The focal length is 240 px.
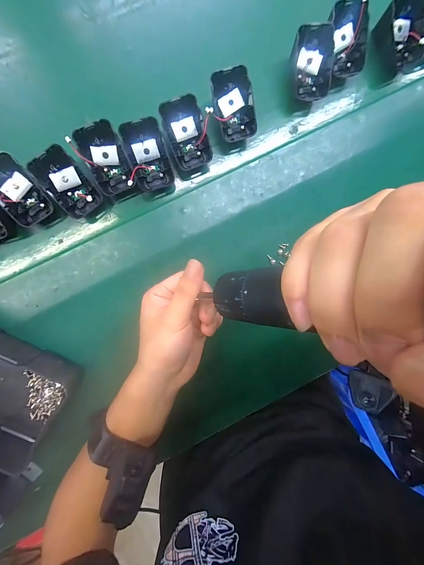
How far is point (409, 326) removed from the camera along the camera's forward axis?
0.224ft

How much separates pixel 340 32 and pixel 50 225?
1.374 feet

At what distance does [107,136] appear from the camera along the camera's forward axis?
0.262 meters

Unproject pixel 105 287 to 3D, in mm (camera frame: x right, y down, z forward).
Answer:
(-131, 6, 295)

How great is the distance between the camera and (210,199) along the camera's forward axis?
297 mm

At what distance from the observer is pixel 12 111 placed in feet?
1.535

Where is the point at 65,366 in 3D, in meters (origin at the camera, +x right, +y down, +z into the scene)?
(-0.172, 0.099, 0.282)

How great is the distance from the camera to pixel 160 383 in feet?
0.712

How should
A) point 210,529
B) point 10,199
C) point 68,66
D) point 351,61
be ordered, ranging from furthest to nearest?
point 68,66 → point 351,61 → point 10,199 → point 210,529

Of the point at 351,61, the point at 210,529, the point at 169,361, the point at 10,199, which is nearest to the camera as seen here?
the point at 169,361

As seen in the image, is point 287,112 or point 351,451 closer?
point 351,451

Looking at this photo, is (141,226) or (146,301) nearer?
(146,301)

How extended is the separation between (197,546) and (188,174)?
383mm

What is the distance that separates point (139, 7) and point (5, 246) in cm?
32.6

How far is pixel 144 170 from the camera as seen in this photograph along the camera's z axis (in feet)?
0.932

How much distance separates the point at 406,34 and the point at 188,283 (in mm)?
410

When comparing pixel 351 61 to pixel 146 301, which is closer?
pixel 146 301

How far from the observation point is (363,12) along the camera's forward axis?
0.883ft

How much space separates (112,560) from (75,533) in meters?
0.043

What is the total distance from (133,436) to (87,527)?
10.7cm

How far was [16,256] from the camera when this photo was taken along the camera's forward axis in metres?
0.292

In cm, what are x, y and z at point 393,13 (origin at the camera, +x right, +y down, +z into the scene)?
(20.7, -30.6, 27.2)

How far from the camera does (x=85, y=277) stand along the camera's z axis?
294 millimetres
